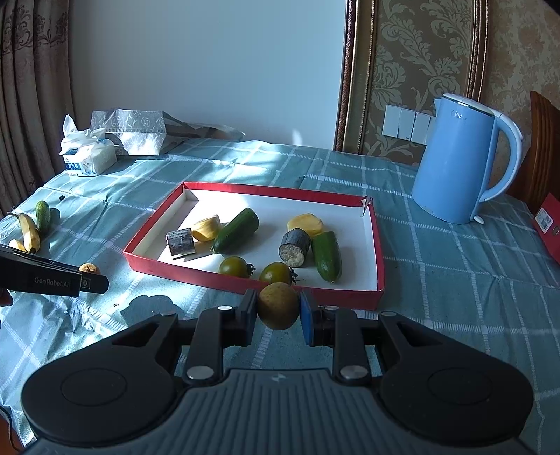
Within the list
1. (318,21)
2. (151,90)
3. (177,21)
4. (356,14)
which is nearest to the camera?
(356,14)

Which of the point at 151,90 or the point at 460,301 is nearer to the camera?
the point at 460,301

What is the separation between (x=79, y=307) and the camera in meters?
0.245

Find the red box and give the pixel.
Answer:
(546,224)

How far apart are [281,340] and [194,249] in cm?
15.9

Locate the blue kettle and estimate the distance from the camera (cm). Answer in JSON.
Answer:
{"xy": [459, 165], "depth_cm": 37.7}

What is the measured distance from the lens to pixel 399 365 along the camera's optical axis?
0.056m

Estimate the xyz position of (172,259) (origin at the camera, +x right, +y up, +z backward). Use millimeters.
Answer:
(-138, -35, -325)

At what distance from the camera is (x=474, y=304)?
0.884ft

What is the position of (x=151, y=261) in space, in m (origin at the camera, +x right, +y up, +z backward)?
(-0.148, -0.035, -0.284)

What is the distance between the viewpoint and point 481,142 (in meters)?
0.332

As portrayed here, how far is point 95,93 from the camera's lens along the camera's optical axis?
846 millimetres

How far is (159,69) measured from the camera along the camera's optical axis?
29.18 inches

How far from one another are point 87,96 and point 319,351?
4.422 feet

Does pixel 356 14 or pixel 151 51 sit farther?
pixel 151 51

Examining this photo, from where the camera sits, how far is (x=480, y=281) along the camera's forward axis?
298 millimetres

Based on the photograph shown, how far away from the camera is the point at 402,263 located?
0.336 metres

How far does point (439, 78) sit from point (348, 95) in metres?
0.275

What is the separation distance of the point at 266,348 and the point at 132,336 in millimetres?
191
